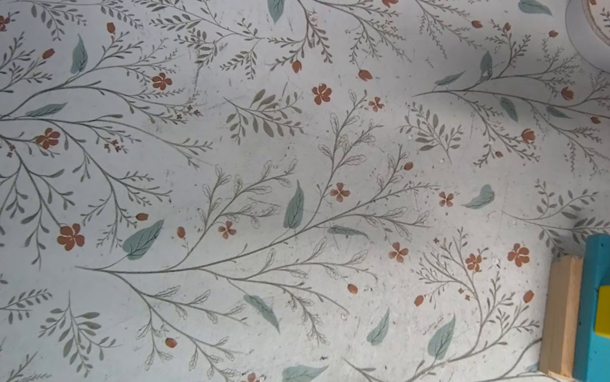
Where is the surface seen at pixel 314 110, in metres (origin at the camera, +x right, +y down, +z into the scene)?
(0.011, -0.061, 0.300)

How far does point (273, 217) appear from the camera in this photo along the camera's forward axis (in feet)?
0.928

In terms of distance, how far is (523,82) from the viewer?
0.278 meters

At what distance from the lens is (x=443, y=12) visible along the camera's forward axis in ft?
1.001

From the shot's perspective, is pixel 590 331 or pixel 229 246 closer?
pixel 590 331

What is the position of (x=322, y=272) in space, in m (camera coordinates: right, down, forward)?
(0.015, 0.056, 0.267)

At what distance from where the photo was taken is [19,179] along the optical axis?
0.319 m

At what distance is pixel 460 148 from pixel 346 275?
132 millimetres

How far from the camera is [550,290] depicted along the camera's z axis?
0.234 metres

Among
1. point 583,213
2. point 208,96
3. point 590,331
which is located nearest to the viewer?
point 590,331

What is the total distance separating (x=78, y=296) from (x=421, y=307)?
243 mm

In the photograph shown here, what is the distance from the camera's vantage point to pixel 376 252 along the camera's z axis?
10.41 inches

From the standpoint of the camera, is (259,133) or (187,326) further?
(259,133)

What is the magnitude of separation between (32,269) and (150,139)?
0.115m

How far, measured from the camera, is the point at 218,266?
280mm

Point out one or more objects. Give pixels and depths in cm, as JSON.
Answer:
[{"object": "tape roll", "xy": [584, 37], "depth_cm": 26.5}]

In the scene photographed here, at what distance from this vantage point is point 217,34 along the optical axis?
0.329 m

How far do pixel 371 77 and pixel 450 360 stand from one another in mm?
216
